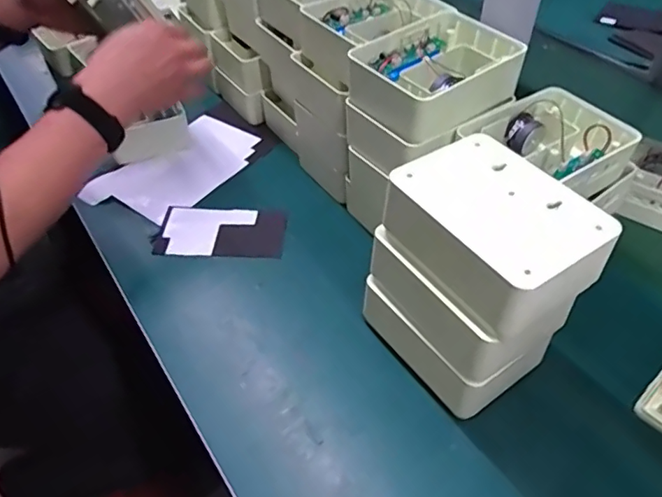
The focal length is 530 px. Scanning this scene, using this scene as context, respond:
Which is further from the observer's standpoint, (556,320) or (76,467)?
(76,467)

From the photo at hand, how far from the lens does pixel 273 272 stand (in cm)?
54.7

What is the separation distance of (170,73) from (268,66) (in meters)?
0.160

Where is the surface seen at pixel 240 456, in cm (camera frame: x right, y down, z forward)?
(-7.2, 16.6, 42.2)

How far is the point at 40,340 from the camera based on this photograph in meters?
0.646

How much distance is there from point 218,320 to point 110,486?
0.438m

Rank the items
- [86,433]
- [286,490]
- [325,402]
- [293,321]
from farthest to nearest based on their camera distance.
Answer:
[86,433]
[293,321]
[325,402]
[286,490]

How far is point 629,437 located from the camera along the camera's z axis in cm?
38.3

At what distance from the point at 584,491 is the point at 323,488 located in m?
0.192

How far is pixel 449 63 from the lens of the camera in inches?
20.07

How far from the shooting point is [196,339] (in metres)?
0.504

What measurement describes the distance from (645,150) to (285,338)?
0.505 m

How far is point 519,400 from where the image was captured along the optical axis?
435 mm

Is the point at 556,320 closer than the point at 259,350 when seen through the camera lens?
Yes

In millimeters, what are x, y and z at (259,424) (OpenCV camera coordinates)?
(-59, 146, 439)

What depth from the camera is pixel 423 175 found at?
0.397m

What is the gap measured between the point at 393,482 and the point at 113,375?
1.518ft

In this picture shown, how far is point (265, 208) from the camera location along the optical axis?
2.023 ft

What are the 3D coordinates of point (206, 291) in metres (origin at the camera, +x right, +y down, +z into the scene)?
(-0.127, 0.044, 0.540)

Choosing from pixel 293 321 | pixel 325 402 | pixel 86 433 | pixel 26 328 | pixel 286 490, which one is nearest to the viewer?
pixel 286 490

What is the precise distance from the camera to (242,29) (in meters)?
0.683

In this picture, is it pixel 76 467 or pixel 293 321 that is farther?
pixel 76 467

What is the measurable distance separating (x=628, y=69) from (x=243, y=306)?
734 millimetres
